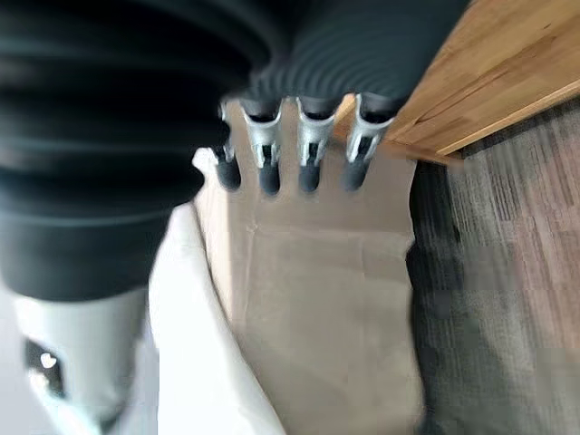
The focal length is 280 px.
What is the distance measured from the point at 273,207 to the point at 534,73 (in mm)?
470

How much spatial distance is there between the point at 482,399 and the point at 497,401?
1.27 inches

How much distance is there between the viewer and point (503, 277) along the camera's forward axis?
0.61 metres

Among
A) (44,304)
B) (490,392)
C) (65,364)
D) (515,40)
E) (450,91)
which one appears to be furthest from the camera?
(490,392)

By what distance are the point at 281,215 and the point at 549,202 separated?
0.52m

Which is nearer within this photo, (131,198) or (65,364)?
(131,198)

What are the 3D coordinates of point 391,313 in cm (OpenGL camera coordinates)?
(23.9, -16.9, -59.3)

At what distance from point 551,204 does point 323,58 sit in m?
0.70

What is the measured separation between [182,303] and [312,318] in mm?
243

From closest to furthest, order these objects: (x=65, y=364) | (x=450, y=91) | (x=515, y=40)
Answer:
(x=65, y=364), (x=515, y=40), (x=450, y=91)

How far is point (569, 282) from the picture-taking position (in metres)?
0.51

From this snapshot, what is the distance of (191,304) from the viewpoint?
524 millimetres

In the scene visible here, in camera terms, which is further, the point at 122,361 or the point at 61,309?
the point at 122,361

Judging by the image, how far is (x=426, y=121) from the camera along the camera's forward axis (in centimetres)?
56.1

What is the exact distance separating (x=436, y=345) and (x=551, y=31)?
663 mm

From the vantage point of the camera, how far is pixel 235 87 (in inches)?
2.53

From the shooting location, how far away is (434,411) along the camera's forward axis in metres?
0.72

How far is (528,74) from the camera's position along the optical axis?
0.44m

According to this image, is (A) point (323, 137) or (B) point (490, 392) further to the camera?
(B) point (490, 392)

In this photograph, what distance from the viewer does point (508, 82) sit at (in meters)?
0.46

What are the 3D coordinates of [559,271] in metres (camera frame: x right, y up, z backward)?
(0.524, -0.074, -0.526)

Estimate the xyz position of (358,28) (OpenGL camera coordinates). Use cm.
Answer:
(1.8, 4.5, -6.3)

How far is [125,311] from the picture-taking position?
94mm
